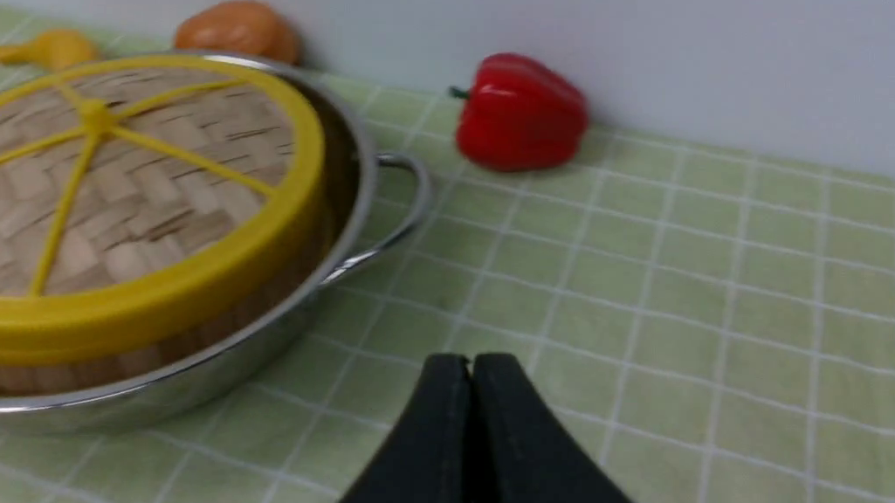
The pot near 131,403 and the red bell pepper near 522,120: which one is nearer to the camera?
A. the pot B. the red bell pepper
A
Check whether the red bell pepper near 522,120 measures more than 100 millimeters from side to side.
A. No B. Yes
A
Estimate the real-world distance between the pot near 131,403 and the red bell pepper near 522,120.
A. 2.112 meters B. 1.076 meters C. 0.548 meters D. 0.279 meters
D
